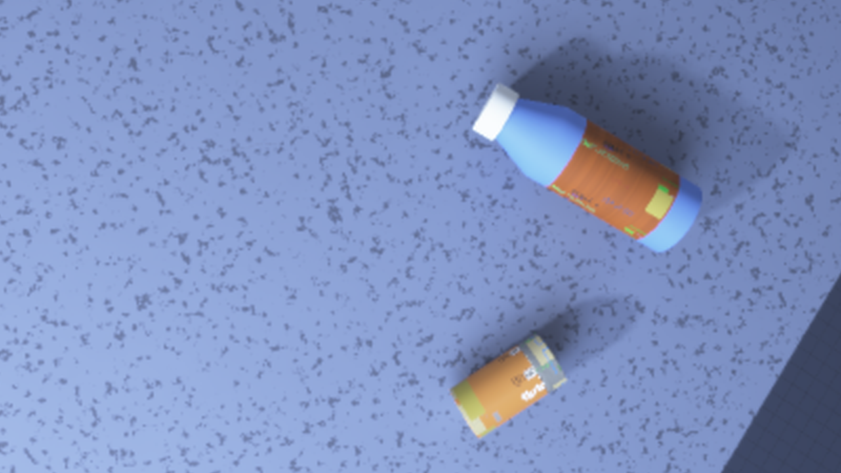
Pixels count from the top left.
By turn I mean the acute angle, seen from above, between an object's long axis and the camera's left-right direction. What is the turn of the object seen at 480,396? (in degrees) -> 32
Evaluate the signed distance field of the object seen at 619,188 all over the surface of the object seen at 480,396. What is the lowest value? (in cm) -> 8
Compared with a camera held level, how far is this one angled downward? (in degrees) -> 87
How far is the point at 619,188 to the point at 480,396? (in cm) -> 14
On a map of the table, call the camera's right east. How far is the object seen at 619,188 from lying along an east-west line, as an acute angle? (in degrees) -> 29
